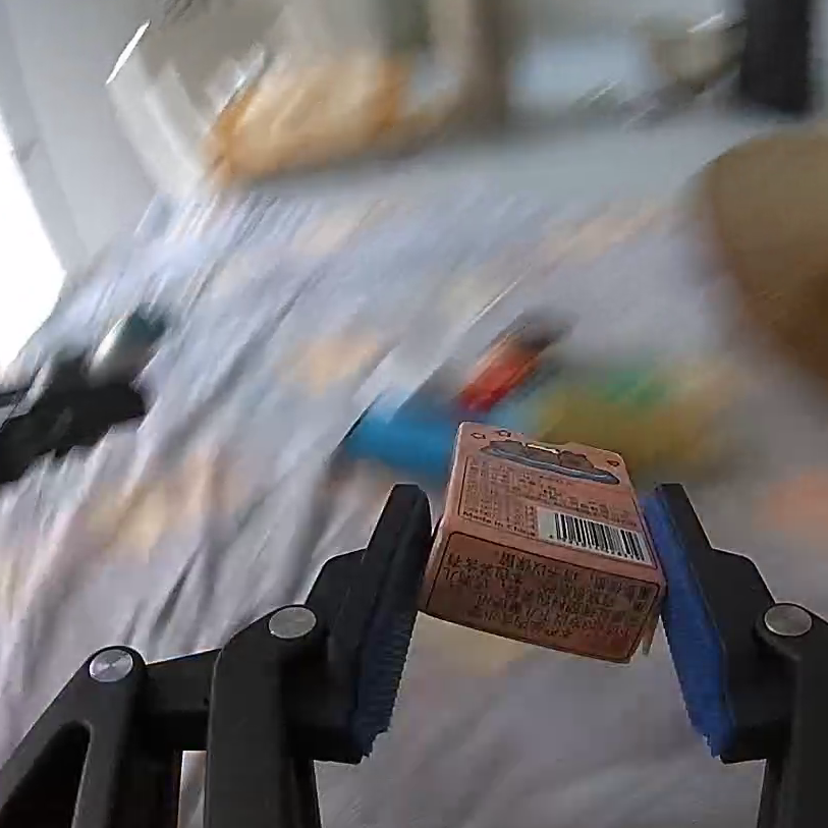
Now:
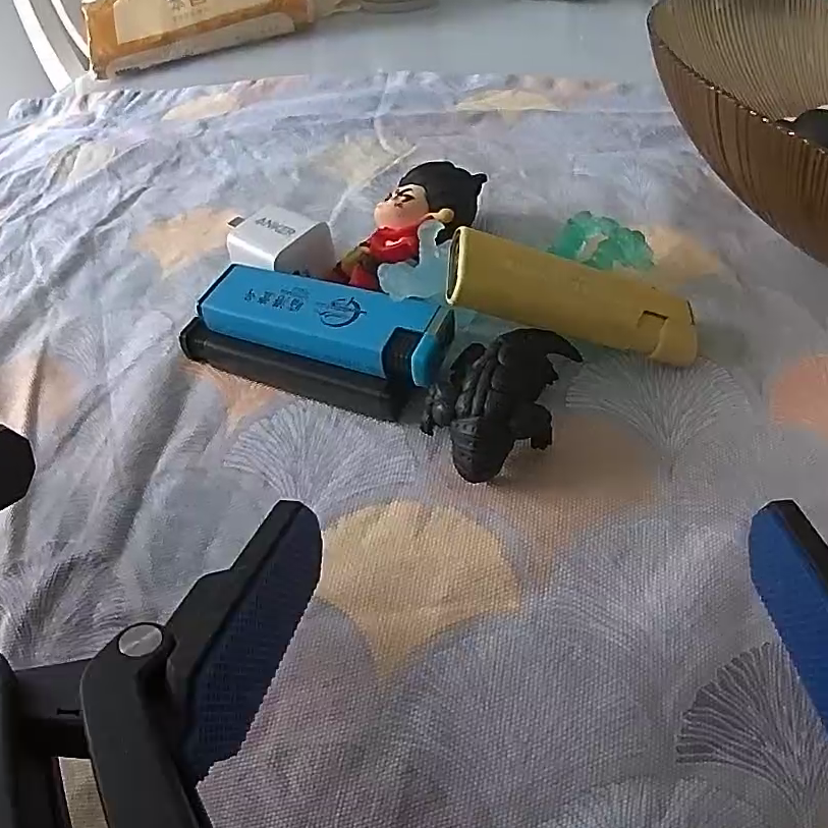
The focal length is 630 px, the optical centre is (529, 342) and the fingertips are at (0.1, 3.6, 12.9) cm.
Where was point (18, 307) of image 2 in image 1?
[186, 413]
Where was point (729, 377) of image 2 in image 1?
[745, 481]
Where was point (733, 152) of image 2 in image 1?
[750, 309]
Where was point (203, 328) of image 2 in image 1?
[357, 443]
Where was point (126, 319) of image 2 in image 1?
[283, 431]
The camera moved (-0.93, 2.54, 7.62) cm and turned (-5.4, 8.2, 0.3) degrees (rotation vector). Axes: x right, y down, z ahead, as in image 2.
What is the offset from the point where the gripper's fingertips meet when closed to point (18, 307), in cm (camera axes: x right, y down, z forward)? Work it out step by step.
Match in image 1: (186, 413)
Lens distortion: too large to triangulate
Depth ~ 20.6 cm
Right of the camera ~ -22.1 cm
Down from the camera ~ -1.6 cm
From the fingertips = (right, down, depth) - fingertips = (-22.1, -1.6, 20.6) - (0.1, 3.6, 12.9) = (-22.2, -5.2, 7.7) cm
Would closing now pinch that exact spot? no
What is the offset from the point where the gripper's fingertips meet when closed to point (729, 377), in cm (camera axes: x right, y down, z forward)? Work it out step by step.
Match in image 1: (745, 481)
Lens distortion: too large to triangulate
Depth ~ 19.0 cm
Right of the camera ~ 6.3 cm
Down from the camera ~ 1.1 cm
From the fingertips = (right, down, depth) - fingertips = (6.3, 1.1, 19.0) - (0.1, 3.6, 12.9) = (6.2, -2.5, 6.1) cm
Would closing now pinch that exact spot? no
